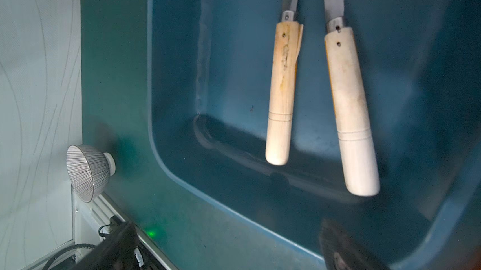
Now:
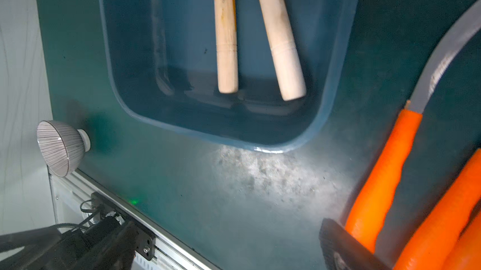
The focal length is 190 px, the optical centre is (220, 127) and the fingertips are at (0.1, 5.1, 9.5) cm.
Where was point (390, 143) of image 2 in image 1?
out of view
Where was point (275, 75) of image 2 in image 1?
[340, 160]
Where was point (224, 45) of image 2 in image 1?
[279, 115]
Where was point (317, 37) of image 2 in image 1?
[403, 124]
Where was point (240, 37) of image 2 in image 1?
[298, 105]
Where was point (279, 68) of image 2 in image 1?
[349, 156]
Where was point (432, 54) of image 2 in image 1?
out of view
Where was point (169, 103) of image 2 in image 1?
[204, 160]
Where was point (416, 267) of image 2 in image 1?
out of view
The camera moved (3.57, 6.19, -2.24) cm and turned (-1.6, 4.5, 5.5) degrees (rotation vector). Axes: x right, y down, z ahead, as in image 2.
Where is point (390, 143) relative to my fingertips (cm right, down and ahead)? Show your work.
In image 1: out of view, so can't triangulate
Depth by eye: about 17.6 cm
Right of the camera = (x - centre x) * depth / focal length = (390 - 220) * 17.6 / 190 = 15.7 cm
Down from the camera = (y - centre y) * depth / focal length = (143 - 127) * 17.6 / 190 = 1.5 cm
From the fingertips = (right, down, depth) - fingertips = (15.7, 1.5, 17.6) - (0.1, 5.1, 9.5) = (15.6, -3.6, 8.1) cm
Would closing now pinch that exact spot? no
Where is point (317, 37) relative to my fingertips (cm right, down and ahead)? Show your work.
In image 1: (403, 124)
Lens distortion: small, but non-square pixels can throw off triangulation
Depth by eye: about 18.5 cm
Right of the camera: about 9.4 cm
Down from the camera: about -8.1 cm
From the fingertips = (right, down, depth) - fingertips = (9.4, -8.1, 18.5) - (0.1, 5.1, 9.5) = (9.3, -13.2, 9.0) cm
Would closing now pinch that exact spot? no
